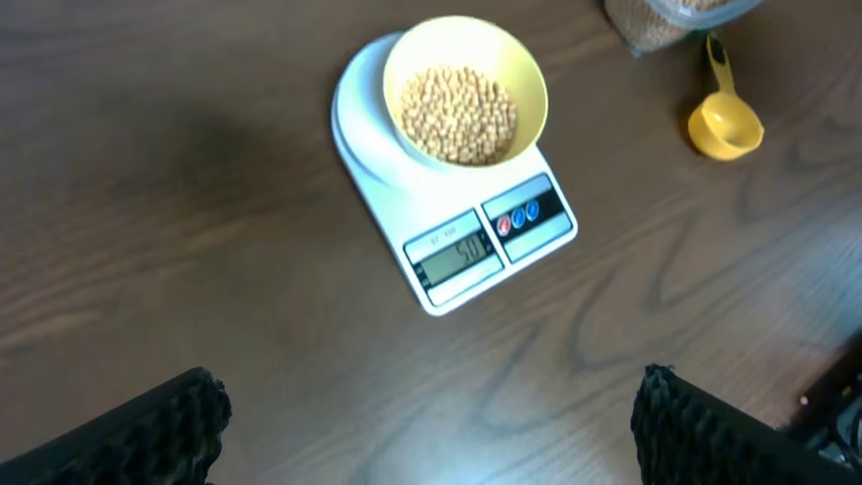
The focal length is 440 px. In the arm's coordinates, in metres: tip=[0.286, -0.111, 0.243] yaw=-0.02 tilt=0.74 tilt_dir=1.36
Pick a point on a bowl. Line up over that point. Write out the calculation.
Bowl: at (523, 78)
Going straight down, the gripper lands at: (374, 371)
Offset right in the image ~ 0.099 m
Offset up in the image ~ 0.217 m
Image right, in the arm's axes = (cos(yaw), sin(yaw)) = (cos(-0.02), sin(-0.02)) = (1.000, -0.020)
Image up, in the arm's axes = (-sin(yaw), cos(yaw)) = (0.020, 1.000)
Move = offset right * image right + offset up * image up = 0.099 * (1.000, -0.020) + 0.217 * (0.020, 1.000) = (0.103, 0.215) m
Goal = tip + move = (0.286, -0.111) + (0.103, 0.215) = (0.389, 0.104) m
Length of the move = sqrt(0.103**2 + 0.215**2) = 0.238 m
Lined up before moving (within 0.02 m)? 0.238 >= 0.02, so no
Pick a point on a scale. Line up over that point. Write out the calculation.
Scale: at (486, 249)
Going straight down, the gripper lands at: (374, 371)
Offset right in the image ~ 0.085 m
Offset up in the image ~ 0.096 m
Image right, in the arm's axes = (cos(yaw), sin(yaw)) = (cos(-0.02), sin(-0.02)) = (1.000, -0.020)
Image up, in the arm's axes = (-sin(yaw), cos(yaw)) = (0.020, 1.000)
Move = offset right * image right + offset up * image up = 0.085 * (1.000, -0.020) + 0.096 * (0.020, 1.000) = (0.087, 0.094) m
Goal = tip + move = (0.286, -0.111) + (0.087, 0.094) = (0.373, -0.017) m
Length of the move = sqrt(0.087**2 + 0.094**2) = 0.128 m
Lined up before moving (within 0.02 m)? 0.128 >= 0.02, so no
